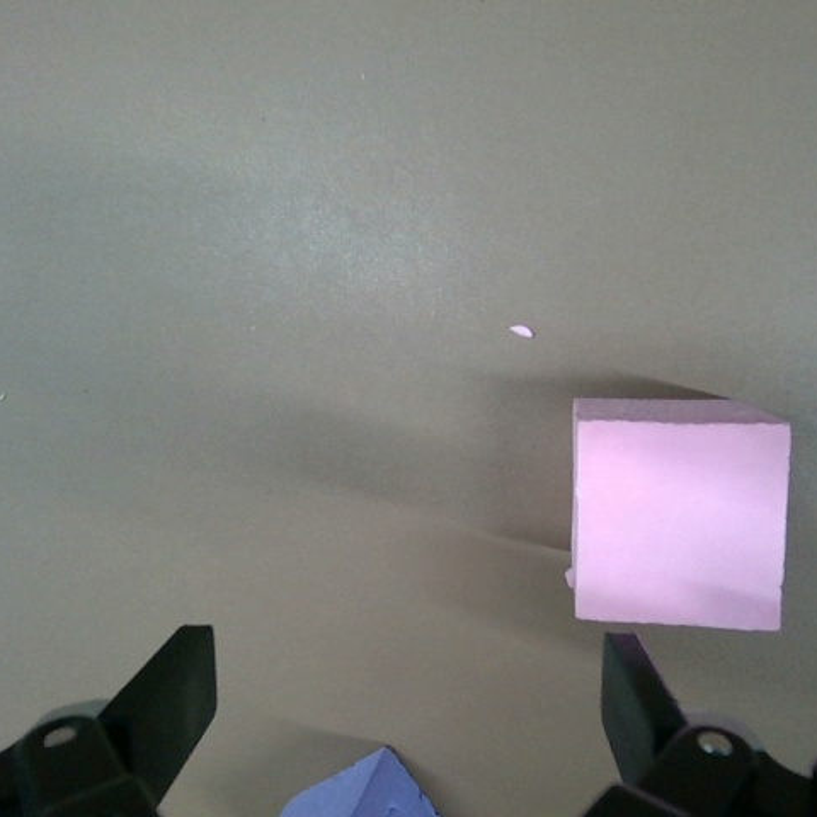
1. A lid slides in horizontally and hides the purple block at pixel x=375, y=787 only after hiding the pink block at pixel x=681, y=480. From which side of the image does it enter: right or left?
Right
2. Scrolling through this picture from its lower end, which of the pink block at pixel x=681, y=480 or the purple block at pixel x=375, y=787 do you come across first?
The purple block
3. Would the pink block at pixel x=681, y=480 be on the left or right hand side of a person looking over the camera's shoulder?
Right
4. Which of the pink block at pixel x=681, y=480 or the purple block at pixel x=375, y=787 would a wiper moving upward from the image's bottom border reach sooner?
The purple block
